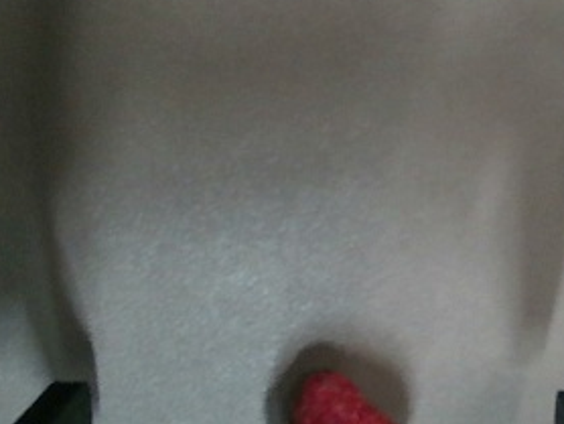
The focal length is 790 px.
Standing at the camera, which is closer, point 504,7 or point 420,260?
point 504,7

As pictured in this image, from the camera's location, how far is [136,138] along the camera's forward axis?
13.3 centimetres

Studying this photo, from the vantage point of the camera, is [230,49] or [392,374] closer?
[230,49]

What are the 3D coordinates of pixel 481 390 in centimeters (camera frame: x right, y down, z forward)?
(4.1, 3.7, 16.2)

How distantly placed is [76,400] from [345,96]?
0.247 feet

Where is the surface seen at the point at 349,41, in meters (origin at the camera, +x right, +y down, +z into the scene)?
(0.011, -0.028, 0.128)

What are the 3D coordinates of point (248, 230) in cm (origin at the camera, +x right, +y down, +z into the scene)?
(-0.6, 0.3, 14.2)

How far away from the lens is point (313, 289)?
0.148m

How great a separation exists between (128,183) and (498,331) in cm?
7.7

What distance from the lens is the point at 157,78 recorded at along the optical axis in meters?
0.129

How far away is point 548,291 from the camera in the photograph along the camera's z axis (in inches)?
5.97

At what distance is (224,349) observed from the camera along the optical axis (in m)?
0.153

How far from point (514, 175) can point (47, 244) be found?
0.083 meters

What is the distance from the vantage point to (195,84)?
0.425 ft

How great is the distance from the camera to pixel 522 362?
159 mm

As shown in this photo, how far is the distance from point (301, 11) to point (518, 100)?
41 mm

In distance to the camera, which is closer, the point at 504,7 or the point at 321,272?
the point at 504,7

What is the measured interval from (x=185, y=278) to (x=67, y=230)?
0.022m

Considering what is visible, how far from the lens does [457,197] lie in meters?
0.142

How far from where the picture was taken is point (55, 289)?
14.5 cm
